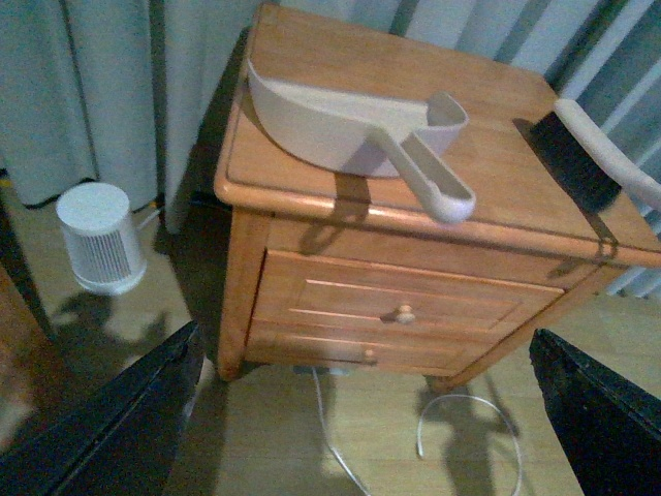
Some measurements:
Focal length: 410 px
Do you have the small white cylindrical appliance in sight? yes
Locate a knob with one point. (405, 313)
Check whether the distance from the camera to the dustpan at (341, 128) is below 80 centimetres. yes
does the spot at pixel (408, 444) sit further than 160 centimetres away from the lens no
